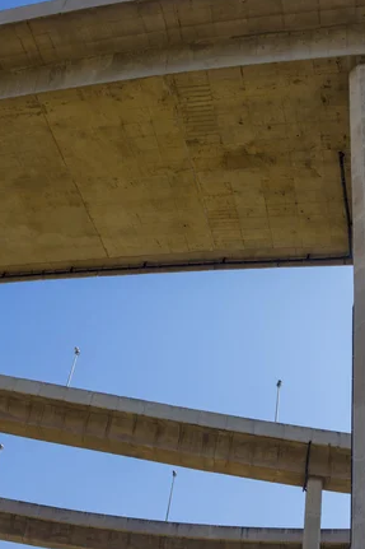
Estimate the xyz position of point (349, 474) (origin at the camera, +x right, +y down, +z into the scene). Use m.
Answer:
(5.54, 6.64, 23.59)

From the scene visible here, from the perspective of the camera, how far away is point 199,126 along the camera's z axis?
18054 millimetres

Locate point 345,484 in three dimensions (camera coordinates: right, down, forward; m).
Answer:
(5.62, 7.25, 24.50)

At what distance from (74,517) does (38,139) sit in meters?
17.7

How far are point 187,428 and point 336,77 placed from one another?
1343cm

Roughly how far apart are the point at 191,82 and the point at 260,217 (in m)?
4.96

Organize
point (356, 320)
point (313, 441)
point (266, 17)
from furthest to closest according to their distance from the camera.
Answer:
point (313, 441) → point (266, 17) → point (356, 320)

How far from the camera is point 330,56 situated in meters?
15.7

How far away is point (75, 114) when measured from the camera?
719 inches

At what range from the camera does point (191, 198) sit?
2022 centimetres

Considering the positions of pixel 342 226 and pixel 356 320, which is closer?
pixel 356 320

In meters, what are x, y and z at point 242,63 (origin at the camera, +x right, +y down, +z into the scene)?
(1.33, -4.69, 16.23)

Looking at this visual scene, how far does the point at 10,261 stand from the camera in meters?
24.2

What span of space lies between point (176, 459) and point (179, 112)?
12.9 meters

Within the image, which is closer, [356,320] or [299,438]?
[356,320]

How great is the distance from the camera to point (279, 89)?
661 inches

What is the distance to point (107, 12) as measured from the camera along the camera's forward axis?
16.1m

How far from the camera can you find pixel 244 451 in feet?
80.8

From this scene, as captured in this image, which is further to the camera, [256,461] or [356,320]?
[256,461]

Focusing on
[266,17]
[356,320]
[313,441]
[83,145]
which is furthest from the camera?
[313,441]

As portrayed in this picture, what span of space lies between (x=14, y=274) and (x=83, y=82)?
9.49m

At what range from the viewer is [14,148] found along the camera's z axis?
19501mm

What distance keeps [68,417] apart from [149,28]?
14504mm
